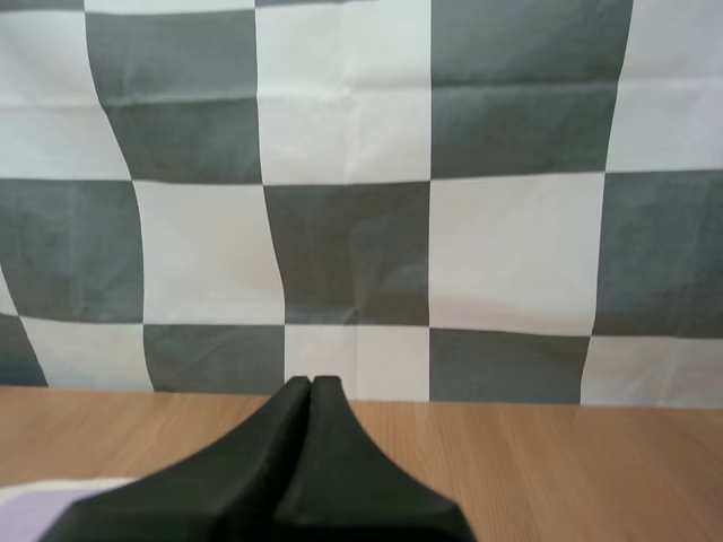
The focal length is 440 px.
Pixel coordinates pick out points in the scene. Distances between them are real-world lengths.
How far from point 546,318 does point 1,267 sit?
23.30 inches

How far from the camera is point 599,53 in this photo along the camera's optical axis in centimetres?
35.9

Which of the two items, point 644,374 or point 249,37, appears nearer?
point 249,37

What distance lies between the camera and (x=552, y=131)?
1.249 feet

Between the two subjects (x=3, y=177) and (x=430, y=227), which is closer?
(x=430, y=227)

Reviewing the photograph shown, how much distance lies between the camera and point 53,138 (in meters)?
0.447

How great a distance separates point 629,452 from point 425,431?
0.587 feet

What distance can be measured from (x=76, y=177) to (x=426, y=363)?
0.418 meters

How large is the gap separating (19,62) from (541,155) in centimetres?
50.7

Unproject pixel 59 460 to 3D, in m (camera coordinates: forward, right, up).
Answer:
(0.383, -0.270, -0.163)

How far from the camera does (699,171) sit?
14.87 inches

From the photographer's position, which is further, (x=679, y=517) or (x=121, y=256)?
(x=121, y=256)

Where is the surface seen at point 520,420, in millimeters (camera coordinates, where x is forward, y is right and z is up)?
(427, 153, -142)

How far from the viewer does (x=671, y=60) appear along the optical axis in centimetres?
35.7

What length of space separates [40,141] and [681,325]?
666mm

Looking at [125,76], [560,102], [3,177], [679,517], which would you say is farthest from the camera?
[3,177]

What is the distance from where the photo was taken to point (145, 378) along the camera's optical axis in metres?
0.492

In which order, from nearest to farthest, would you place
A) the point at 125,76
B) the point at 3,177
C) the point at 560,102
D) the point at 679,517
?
1. the point at 679,517
2. the point at 560,102
3. the point at 125,76
4. the point at 3,177

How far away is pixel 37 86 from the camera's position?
16.95 inches

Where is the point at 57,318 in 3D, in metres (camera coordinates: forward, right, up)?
(0.491, -0.348, -0.049)

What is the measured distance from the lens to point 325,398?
0.339 feet

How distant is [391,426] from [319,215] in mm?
216

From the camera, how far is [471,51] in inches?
14.47
